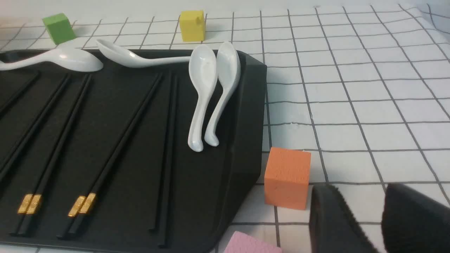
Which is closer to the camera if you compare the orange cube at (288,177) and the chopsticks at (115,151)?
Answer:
The orange cube
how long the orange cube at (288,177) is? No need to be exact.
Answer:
About 5 centimeters
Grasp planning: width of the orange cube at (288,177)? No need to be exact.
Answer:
About 4 centimeters
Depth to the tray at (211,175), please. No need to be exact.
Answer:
About 31 centimeters
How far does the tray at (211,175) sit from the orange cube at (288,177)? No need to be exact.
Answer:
About 9 centimeters
